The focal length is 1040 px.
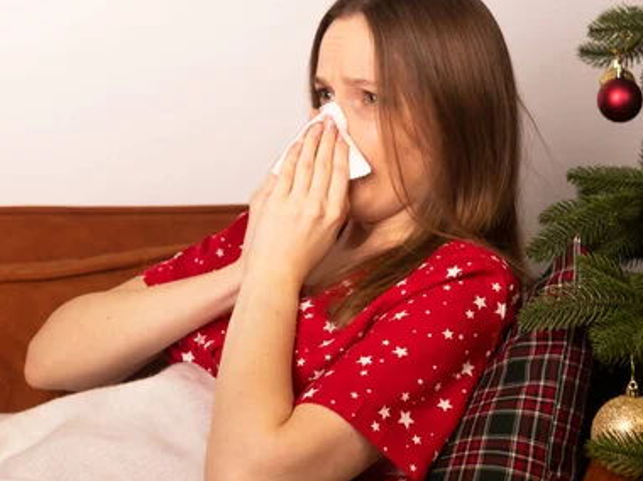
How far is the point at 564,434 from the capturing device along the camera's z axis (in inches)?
49.1

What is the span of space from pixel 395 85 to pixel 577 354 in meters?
0.44

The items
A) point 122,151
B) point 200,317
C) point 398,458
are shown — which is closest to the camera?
point 398,458

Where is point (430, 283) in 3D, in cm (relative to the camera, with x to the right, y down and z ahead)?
(14, 5, 130)

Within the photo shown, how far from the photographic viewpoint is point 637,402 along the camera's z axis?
3.94ft

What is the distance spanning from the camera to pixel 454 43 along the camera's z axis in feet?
4.82

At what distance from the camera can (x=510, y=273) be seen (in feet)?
4.48

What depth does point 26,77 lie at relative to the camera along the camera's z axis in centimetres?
204

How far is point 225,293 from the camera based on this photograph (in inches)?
58.1

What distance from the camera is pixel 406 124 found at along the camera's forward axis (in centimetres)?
143

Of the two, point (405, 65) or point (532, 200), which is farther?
point (532, 200)

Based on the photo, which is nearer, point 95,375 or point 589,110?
point 95,375

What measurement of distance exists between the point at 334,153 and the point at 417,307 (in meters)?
0.26

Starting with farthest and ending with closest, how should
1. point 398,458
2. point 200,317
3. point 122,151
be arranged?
point 122,151
point 200,317
point 398,458

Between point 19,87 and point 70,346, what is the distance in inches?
27.3

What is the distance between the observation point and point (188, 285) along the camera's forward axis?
4.91 ft

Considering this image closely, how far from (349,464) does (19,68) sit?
1.19 metres

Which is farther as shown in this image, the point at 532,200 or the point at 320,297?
the point at 532,200

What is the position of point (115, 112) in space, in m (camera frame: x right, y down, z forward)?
(-0.42, -0.26, 2.12)

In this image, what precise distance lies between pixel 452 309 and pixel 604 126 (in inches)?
50.7

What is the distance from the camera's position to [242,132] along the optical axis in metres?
2.22

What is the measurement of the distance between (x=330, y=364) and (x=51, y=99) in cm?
101

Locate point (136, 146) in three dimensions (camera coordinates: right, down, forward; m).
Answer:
(-0.38, -0.19, 2.15)
